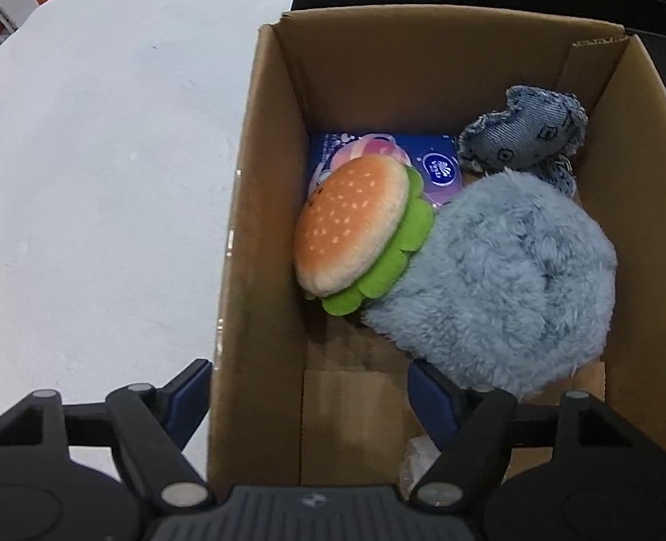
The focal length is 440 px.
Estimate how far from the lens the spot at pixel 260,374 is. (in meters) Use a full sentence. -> The distance from the camera to the spot at pixel 260,374 is 0.127 m.
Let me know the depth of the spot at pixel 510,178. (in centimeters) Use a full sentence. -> In camera coordinates, the spot at pixel 510,178 has a depth of 12.9 cm.
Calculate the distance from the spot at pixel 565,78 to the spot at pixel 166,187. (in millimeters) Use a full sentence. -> The spot at pixel 565,78 and the spot at pixel 166,187 sit about 218 mm from each other.
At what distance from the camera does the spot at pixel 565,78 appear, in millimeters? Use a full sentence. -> From the viewpoint of this photo, the spot at pixel 565,78 is 147 mm away.
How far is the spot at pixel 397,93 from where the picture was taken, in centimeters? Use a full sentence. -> The spot at pixel 397,93 is at a depth of 17.1 cm.
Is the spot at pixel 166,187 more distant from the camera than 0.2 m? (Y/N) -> Y.
